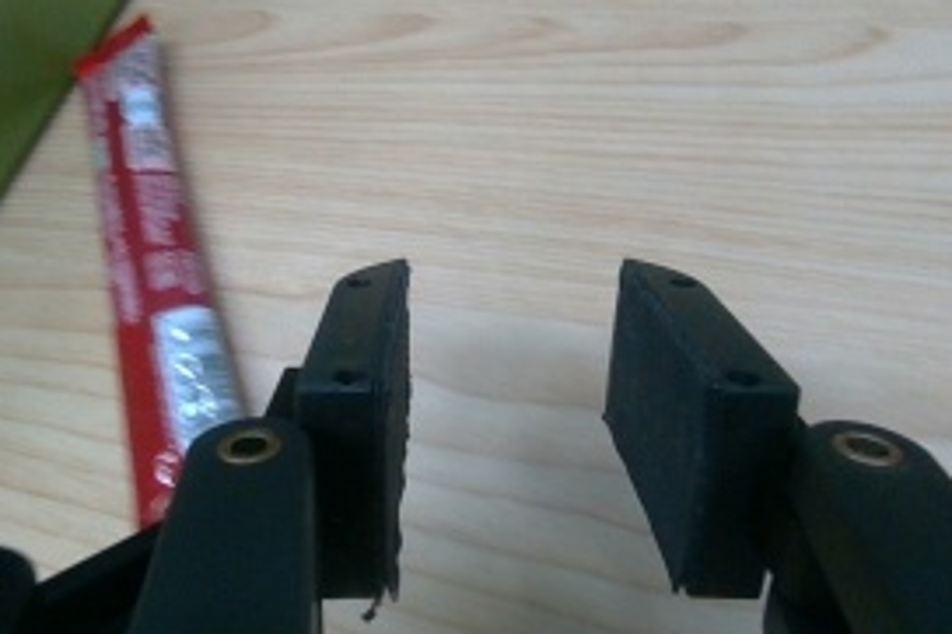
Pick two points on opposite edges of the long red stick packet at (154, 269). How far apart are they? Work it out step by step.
Real span ≈ 2.1 cm
Endpoints: (108, 276), (206, 262)
Span in pixels = √((206 - 108)² + (276 - 262)²) = 99 px
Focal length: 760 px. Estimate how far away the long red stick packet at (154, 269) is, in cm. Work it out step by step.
Depth = focal length · real span / span in pixels = 760 · 2.1 / 99 = 16.1 cm
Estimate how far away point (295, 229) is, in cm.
18.2
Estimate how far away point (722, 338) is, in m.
0.081
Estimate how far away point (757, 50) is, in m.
0.193
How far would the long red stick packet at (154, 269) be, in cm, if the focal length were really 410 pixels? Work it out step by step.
Depth = focal length · real span / span in pixels = 410 · 2.1 / 99 = 8.7 cm
